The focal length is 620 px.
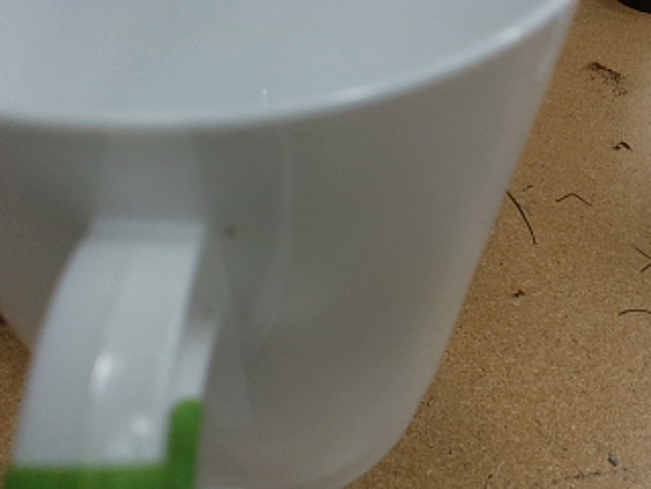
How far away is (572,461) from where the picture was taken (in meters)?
0.332

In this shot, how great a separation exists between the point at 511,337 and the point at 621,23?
493mm

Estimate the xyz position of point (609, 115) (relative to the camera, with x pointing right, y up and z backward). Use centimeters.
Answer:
(25.0, 11.7, -57.3)

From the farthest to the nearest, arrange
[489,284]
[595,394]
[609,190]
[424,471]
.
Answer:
[609,190] > [489,284] > [595,394] > [424,471]

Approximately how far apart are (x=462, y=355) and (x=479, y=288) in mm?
58

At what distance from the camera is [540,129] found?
0.553m

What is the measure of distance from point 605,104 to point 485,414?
0.367 metres

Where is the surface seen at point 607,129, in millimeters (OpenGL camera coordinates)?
(241, 101, -556)

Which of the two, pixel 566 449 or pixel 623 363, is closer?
pixel 566 449

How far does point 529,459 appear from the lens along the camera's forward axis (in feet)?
1.089

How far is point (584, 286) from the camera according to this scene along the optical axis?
42.1 centimetres

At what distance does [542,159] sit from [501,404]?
0.245 meters

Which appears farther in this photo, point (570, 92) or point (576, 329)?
point (570, 92)

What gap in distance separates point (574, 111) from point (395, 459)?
39.0 cm

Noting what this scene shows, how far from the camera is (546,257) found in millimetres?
440

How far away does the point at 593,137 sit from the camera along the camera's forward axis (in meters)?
0.546

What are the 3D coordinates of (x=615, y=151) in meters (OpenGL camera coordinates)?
(0.237, 0.078, -0.532)

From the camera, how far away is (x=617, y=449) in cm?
33.8

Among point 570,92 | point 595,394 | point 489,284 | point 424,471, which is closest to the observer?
point 424,471

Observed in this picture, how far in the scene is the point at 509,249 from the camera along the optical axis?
0.445 m

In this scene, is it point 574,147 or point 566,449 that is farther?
point 574,147

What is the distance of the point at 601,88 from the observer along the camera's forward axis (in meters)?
0.606

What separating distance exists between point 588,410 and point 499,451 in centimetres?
6.1
